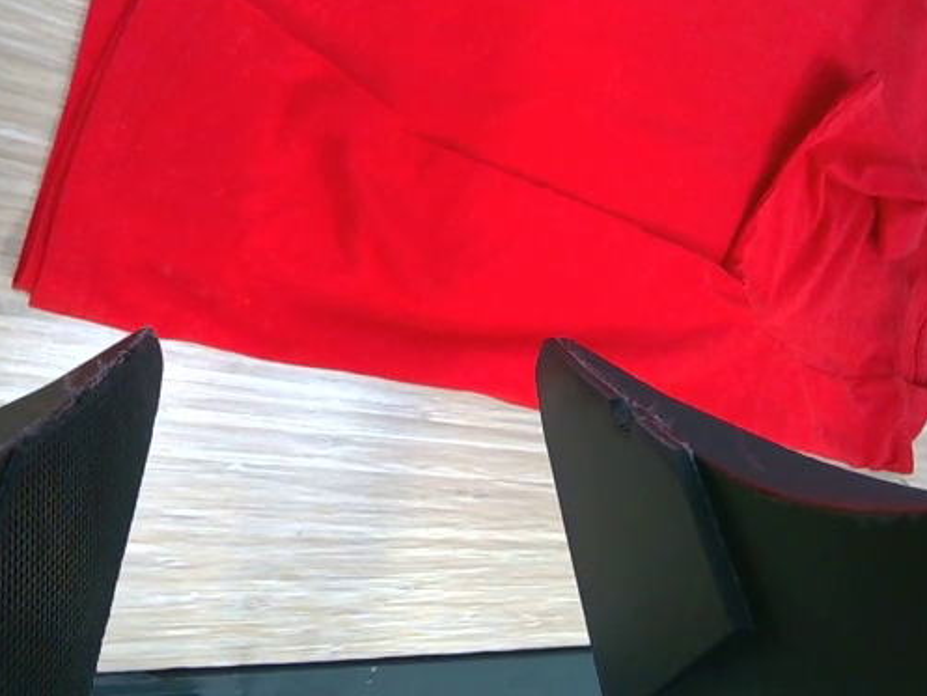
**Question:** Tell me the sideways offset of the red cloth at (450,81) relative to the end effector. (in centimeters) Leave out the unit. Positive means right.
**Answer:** 4.1

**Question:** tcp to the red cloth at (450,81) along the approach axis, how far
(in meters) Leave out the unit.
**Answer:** 0.192

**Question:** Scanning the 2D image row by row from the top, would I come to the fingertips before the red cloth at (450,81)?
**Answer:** no

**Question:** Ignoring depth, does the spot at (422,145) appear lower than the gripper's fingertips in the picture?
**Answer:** no

